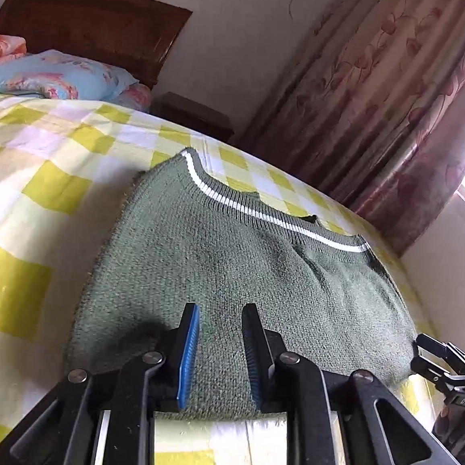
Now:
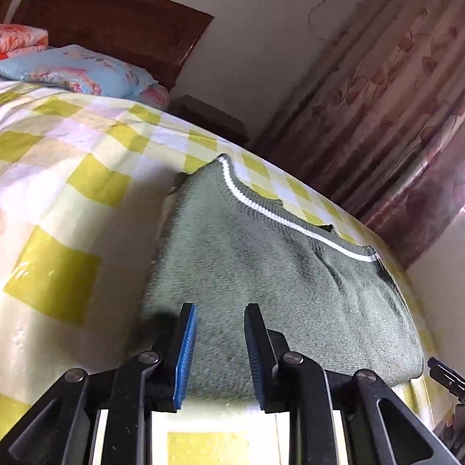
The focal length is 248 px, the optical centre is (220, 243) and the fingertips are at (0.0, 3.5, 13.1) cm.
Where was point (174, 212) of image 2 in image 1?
[119, 215]
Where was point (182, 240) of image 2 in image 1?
[127, 246]
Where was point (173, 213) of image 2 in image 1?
[119, 216]
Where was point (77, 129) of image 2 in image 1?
[37, 136]
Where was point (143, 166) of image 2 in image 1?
[108, 167]
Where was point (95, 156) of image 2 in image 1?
[53, 162]
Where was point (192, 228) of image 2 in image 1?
[141, 231]
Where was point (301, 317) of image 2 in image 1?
[273, 323]
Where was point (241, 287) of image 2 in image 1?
[199, 294]
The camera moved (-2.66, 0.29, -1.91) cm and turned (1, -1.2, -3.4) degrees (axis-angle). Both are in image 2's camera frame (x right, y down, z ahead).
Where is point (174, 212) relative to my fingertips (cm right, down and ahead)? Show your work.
Same point in image 1: (119, 215)
Lens distortion: too large to triangulate
Depth: about 17.6 cm
Right of the camera = (x - centre x) * depth / focal length = (174 - 220) * 17.6 / 248 = -3.3 cm
Down from the camera = (y - centre y) * depth / focal length = (212 - 243) * 17.6 / 248 = -2.2 cm
Offset = (right, down, depth) - fingertips = (-3.3, -2.2, 17.6) - (0.0, 3.5, 13.1) = (-3.3, -5.7, 4.5) cm
Would closing now pinch that exact spot? no
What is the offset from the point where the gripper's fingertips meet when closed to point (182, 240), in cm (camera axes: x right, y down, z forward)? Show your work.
Same point in image 1: (127, 246)
Lens distortion: small
Without the rotation = (127, 246) rotated by (-1, 1.2, 3.4) degrees = (133, 245)
Shift in x = 133 - 182 = -49 px
Pixels from centre = 133 - 220 = -87 px
Depth = (focal length * move right - pixels from centre * move ahead) / shift = (248 * (-2.66) - (-87) * (-1.91)) / (-49) = (-659.68 - 166.17) / (-49) = -825.85 / (-49) = 16.9 cm
Right of the camera = (x - centre x) * depth / focal length = (182 - 220) * 16.9 / 248 = -2.6 cm
Down from the camera = (y - centre y) * depth / focal length = (240 - 243) * 16.9 / 248 = -0.2 cm
Offset = (right, down, depth) - fingertips = (-2.6, -0.2, 16.9) - (0.0, 3.5, 13.1) = (-2.6, -3.7, 3.8) cm
Would closing now pinch that exact spot? no
